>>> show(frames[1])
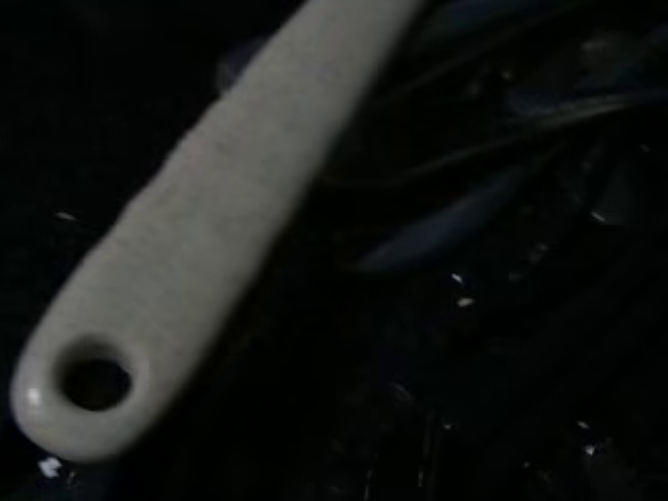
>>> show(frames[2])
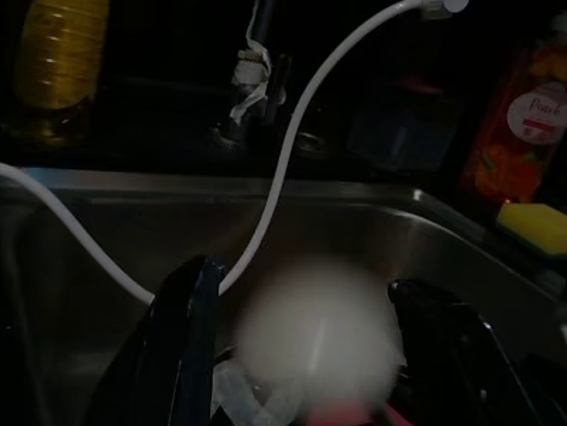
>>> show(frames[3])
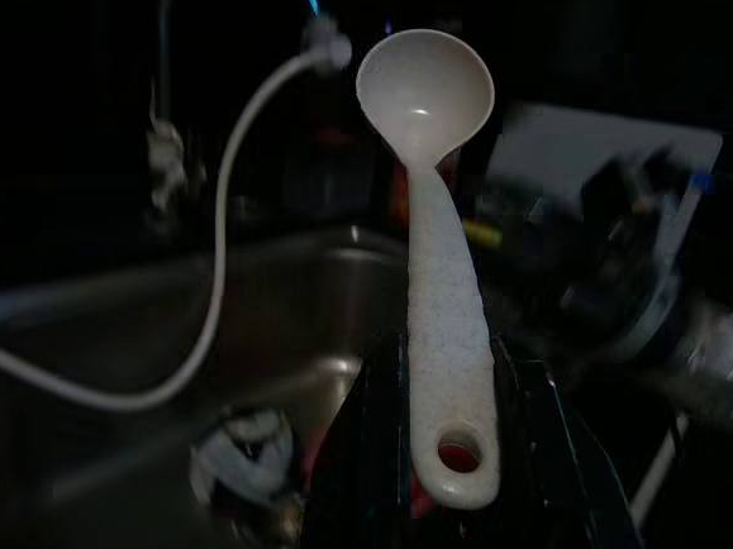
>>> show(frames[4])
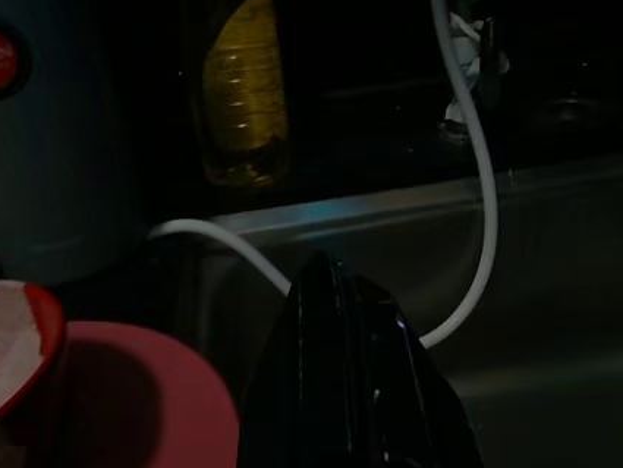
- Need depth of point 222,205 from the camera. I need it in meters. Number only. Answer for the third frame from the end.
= 0.578
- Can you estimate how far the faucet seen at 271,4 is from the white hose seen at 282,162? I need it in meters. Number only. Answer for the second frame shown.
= 0.160
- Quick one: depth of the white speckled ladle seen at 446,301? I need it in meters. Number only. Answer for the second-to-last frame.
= 0.105
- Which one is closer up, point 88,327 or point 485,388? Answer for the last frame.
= point 88,327
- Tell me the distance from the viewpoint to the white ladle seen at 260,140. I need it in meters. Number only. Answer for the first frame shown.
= 0.112
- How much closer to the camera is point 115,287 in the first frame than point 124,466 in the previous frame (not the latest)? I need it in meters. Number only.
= 0.431
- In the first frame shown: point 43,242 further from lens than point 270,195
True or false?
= True
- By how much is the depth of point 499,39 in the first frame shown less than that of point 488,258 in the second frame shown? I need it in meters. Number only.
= 0.511
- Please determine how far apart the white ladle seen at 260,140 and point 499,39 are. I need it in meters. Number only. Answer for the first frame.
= 0.057
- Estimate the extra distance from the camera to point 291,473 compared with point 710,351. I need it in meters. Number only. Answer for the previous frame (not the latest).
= 0.309
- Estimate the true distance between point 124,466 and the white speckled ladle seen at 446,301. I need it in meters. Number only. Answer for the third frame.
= 0.540
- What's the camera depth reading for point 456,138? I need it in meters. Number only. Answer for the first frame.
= 0.138
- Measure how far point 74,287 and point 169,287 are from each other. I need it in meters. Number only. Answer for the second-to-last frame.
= 0.085
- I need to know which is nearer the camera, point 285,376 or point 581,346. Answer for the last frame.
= point 285,376
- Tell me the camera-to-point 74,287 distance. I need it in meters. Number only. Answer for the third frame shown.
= 0.475
